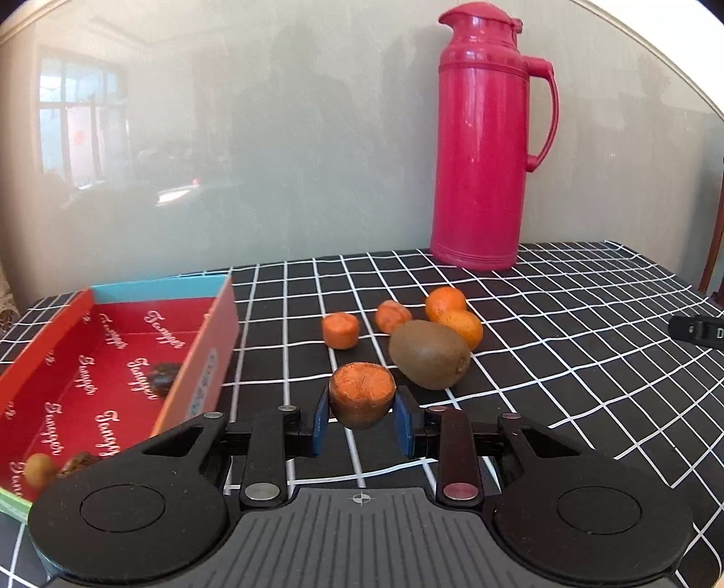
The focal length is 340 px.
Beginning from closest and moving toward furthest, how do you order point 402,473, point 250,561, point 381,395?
point 250,561 < point 381,395 < point 402,473

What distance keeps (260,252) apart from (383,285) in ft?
0.692

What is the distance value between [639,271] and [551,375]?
0.418m

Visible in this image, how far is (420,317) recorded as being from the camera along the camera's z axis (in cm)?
33.0

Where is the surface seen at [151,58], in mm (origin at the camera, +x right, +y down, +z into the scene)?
(-302, -365, 308)

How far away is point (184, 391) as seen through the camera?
0.164 meters

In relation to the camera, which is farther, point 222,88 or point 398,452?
point 222,88

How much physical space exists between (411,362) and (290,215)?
1.092 feet

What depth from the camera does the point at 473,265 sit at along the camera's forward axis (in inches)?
17.09

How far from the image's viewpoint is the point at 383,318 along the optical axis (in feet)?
0.973

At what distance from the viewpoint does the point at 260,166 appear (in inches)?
16.96

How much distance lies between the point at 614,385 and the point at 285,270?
15.61 inches

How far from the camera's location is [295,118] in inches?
16.06

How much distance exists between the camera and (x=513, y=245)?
1.437ft

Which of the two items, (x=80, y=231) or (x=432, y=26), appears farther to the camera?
(x=80, y=231)

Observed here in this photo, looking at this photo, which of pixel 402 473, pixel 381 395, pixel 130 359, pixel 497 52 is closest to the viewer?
pixel 381 395

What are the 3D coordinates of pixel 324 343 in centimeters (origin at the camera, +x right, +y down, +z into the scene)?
(-3.3, 2.7, 29.4)

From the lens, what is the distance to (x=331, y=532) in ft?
0.163

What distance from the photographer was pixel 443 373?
219mm

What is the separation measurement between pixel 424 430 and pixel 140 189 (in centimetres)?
51.0

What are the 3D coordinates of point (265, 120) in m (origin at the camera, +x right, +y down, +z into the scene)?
(-0.133, -0.266, 0.401)

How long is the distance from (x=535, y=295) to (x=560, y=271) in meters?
0.113
